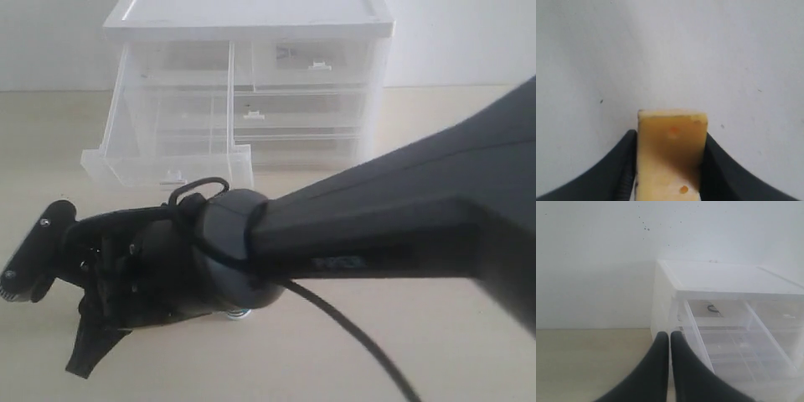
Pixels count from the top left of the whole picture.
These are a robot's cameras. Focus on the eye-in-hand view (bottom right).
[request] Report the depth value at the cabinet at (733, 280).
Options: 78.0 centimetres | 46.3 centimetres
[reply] 46.3 centimetres
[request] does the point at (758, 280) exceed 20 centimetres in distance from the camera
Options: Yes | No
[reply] Yes
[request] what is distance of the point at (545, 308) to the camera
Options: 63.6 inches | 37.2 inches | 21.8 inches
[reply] 21.8 inches
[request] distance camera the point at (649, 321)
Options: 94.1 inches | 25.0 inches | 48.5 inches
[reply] 25.0 inches
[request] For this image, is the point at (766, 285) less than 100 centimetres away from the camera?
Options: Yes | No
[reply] Yes
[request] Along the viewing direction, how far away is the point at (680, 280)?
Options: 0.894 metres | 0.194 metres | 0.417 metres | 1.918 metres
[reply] 0.417 metres
